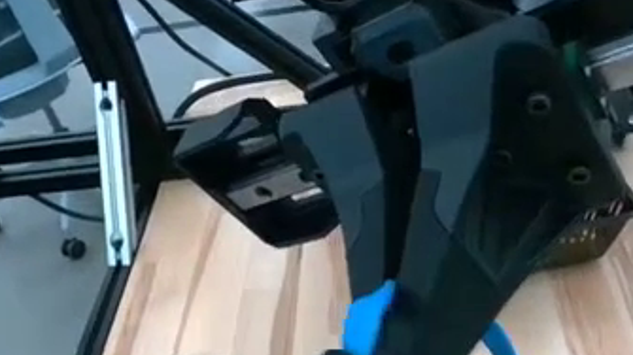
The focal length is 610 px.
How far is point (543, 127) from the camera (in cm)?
13.5
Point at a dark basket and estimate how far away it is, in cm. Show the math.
Location: (582, 244)
Edge pixels: (560, 267), (632, 195)
Span in pixels = sqrt((632 - 560)^2 + (267 - 195)^2) = 102 px
Actual span ≈ 6.5 cm
Depth = focal length * actual span / span in pixels = 610 * 6.5 / 102 = 38.9 cm
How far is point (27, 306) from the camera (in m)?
1.747
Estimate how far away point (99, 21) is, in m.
0.473
